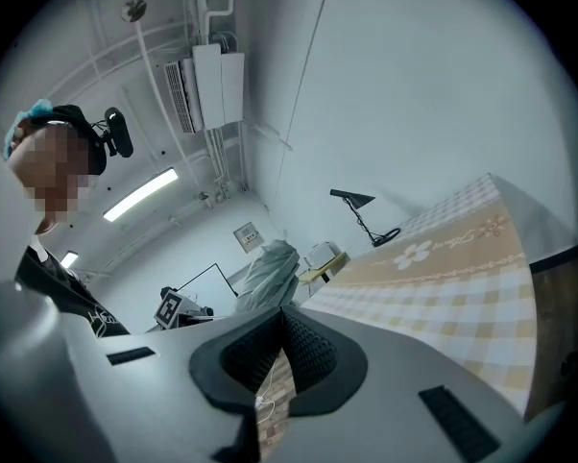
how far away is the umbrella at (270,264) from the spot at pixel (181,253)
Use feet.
10.6
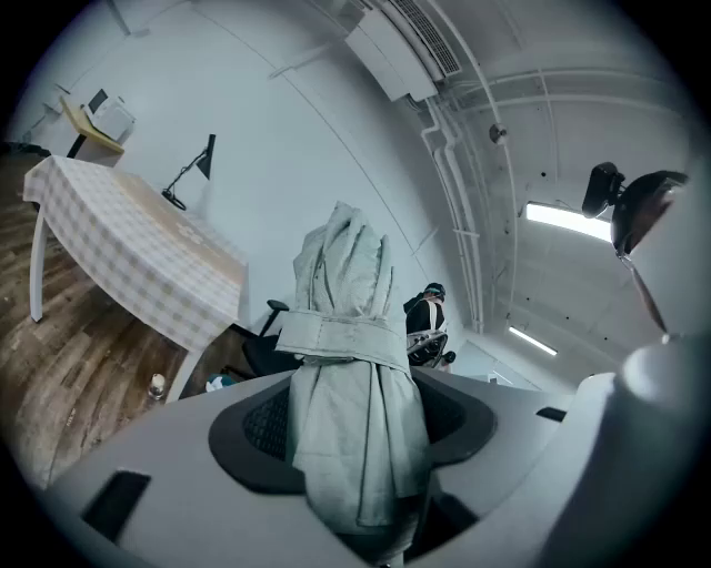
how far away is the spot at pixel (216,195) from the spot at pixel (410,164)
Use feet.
7.0
